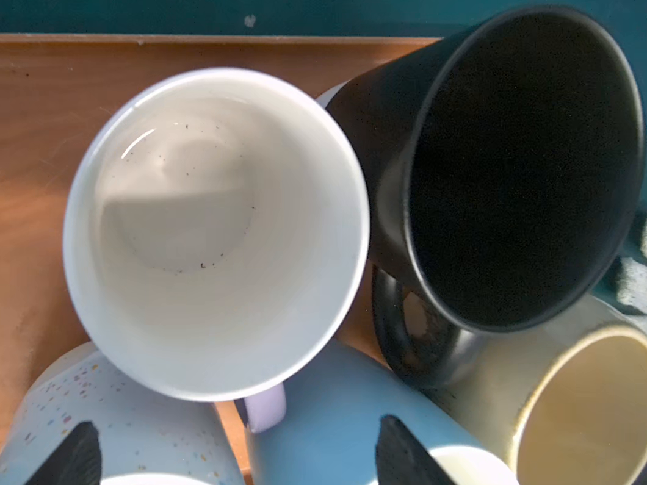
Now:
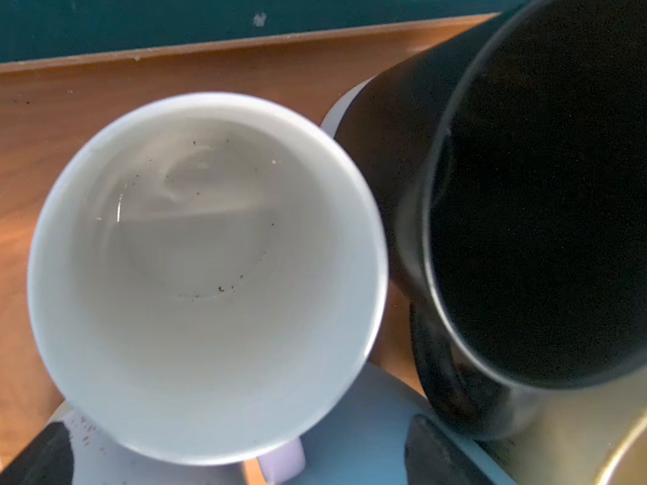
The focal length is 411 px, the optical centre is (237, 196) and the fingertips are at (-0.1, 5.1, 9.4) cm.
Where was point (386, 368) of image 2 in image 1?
[350, 343]
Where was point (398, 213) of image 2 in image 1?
[379, 190]
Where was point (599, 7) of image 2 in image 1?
[531, 33]
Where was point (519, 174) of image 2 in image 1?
[463, 170]
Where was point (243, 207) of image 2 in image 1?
[227, 190]
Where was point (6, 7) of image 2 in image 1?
out of view
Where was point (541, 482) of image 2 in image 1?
[478, 424]
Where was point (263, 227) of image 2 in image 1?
[244, 210]
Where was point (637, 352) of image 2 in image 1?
[555, 304]
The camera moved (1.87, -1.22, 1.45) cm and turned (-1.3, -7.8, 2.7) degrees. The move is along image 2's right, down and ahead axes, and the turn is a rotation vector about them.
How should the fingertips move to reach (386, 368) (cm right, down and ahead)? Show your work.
In image 1: (350, 343)
Lens distortion: small
Corrected for the turn = (350, 343) rotated by (1.3, 7.8, -2.7) degrees = (419, 333)
Disparity in y = 333 - 368 = -35 px
Pixels from centre = 333 - 196 = 137 px
Depth = (focal length · move down - pixels from centre · move ahead) / disparity = (411 · (-1.22) - 137 · 1.45) / (-35) = (-501.42 - 198.65) / (-35) = -700.07 / (-35) = 20.0 cm
Right of the camera ≈ 7.3 cm
Down from the camera ≈ 7.7 cm
From the fingertips = (right, down, depth) - fingertips = (7.3, 7.7, 20.0) - (-0.1, 5.1, 9.4) = (7.4, 2.6, 10.6) cm
Is that point where the fingertips would close? no
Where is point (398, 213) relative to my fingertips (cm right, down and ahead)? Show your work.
In image 1: (379, 190)
Lens distortion: small
Corrected for the turn = (379, 190) rotated by (1.3, 7.8, -2.7) degrees = (445, 172)
Disparity in x = 445 - 398 = 47 px
Pixels from centre = 445 - 237 = 208 px
Depth = (focal length · move right - pixels from centre · move ahead) / disparity = (411 · 1.87 - 208 · 1.45) / 47 = (768.57 - 301.6) / 47 = 466.97 / 47 = 9.9 cm
Right of the camera = (x - centre x) · depth / focal length = (398 - 237) · 9.9 / 411 = 3.9 cm
Down from the camera = (y - centre y) · depth / focal length = (213 - 196) · 9.9 / 411 = 0.4 cm
From the fingertips = (right, down, depth) - fingertips = (3.9, 0.4, 9.9) - (-0.1, 5.1, 9.4) = (4.0, -4.7, 0.5) cm
Is that point where the fingertips would close? no
